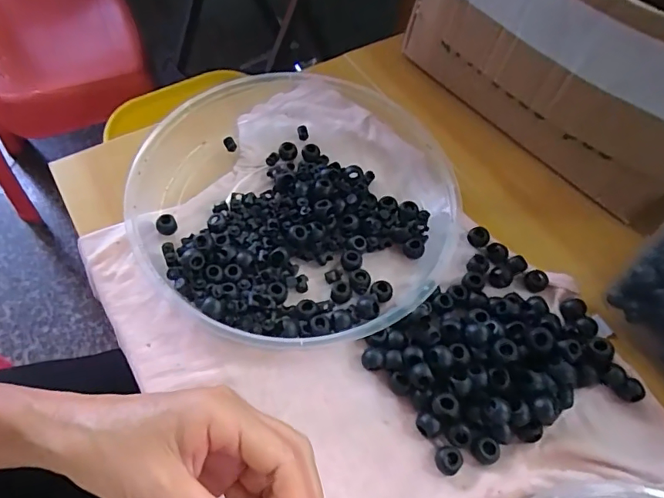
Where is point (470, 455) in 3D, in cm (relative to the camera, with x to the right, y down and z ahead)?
(8.3, 12.5, 29.2)

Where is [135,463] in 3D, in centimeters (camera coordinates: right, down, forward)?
(-8.7, 9.5, 20.3)

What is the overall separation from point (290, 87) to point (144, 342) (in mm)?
270

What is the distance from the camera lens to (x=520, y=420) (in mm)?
291

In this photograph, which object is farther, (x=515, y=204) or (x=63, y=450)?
(x=515, y=204)

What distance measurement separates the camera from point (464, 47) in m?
0.410

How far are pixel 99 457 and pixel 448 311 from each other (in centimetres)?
22.9

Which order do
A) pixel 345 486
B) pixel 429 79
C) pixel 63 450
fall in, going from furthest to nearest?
pixel 429 79 → pixel 345 486 → pixel 63 450

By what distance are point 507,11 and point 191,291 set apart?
30.6cm

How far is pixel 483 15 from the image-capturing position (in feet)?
1.229

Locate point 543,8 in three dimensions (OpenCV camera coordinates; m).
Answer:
(0.145, -0.166, 0.336)

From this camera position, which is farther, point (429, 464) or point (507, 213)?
point (507, 213)

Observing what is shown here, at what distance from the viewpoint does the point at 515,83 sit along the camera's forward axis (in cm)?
38.8

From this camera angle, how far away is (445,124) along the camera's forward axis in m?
0.463

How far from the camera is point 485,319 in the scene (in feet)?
1.027

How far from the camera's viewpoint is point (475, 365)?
11.90 inches

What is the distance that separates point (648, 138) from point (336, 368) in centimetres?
27.3

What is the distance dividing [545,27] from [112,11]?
0.815 meters

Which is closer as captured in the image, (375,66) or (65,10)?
(375,66)

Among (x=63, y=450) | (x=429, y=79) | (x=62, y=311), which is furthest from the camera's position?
(x=62, y=311)

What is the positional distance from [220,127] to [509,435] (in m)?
0.318

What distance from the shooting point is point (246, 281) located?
0.328 meters

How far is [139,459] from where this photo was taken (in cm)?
20.3
